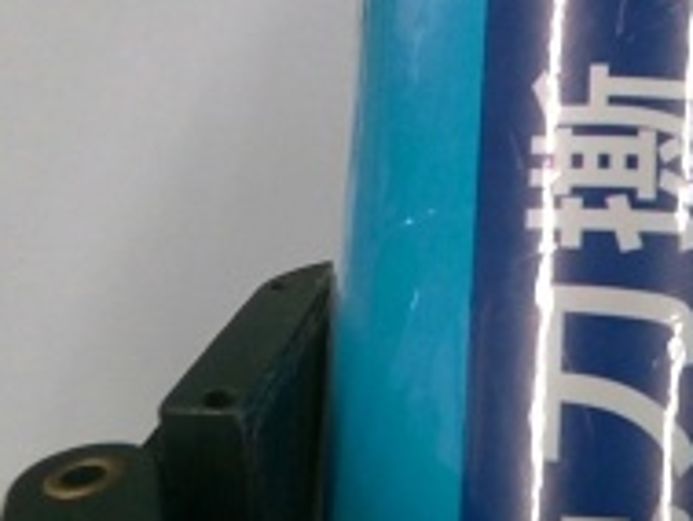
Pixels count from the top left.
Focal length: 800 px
1. Point to the blue roll, then give the depth in metres.
column 606, row 288, 0.065 meters
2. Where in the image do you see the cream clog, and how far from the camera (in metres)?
Not in the image.
